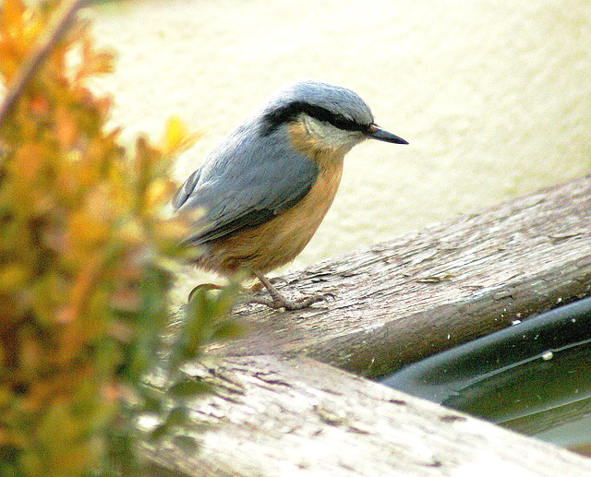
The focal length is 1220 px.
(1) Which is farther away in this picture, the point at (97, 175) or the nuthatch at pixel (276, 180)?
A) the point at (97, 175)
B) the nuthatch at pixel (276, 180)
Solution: B
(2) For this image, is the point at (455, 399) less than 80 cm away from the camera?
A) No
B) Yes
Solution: B
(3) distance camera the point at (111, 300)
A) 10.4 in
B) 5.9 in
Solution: A
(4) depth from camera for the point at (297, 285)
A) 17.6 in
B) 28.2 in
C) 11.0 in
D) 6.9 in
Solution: A
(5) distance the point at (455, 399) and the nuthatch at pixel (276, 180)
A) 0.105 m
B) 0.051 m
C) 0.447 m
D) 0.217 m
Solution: A
